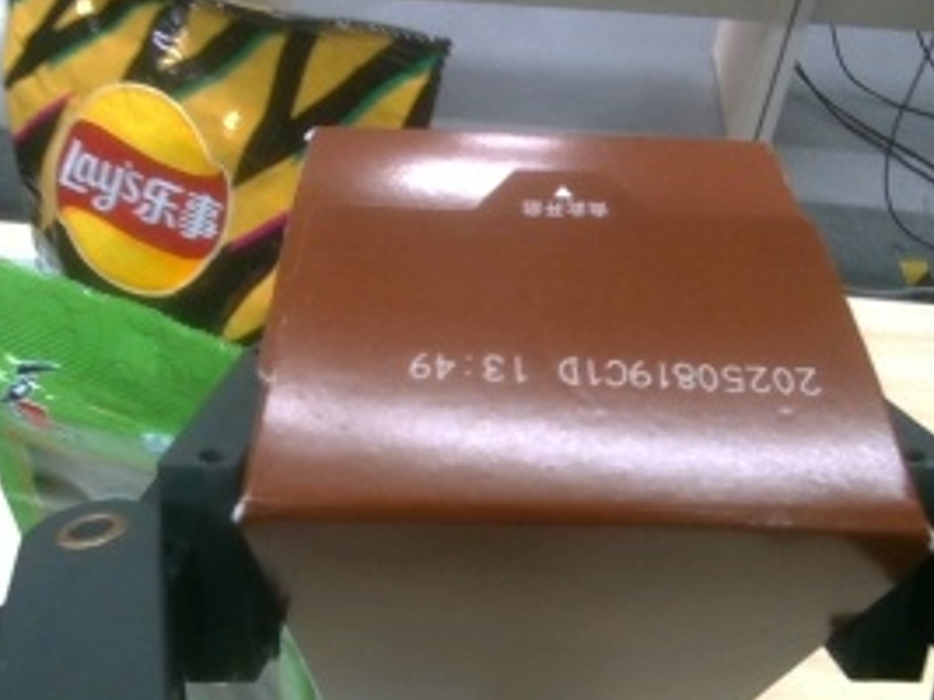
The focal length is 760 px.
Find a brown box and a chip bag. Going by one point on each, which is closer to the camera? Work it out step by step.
Brown box: pixel (578, 509), depth ~ 6.1 cm
Chip bag: pixel (173, 89), depth ~ 19.2 cm
Compare the depths: 6.1 < 19.2
Closer to the camera: brown box
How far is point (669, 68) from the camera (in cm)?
195.7
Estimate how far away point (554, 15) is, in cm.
217.3
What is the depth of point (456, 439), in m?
0.064
